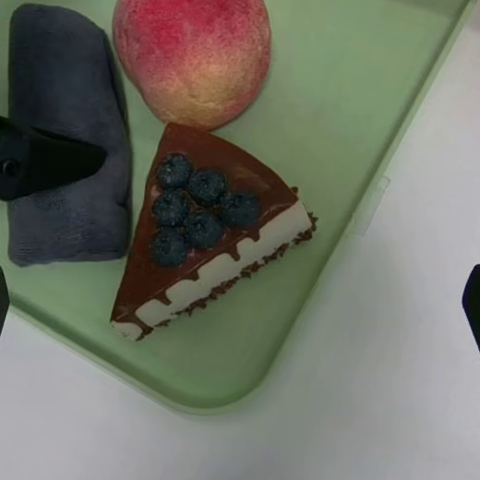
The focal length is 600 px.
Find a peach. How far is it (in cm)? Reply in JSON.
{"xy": [191, 27], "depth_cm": 24.0}
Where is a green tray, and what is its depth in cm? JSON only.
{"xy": [364, 27], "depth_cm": 29.4}
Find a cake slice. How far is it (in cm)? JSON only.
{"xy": [224, 216], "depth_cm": 23.8}
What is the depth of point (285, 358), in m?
0.271
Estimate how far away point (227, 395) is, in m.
0.272
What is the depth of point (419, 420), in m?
0.253
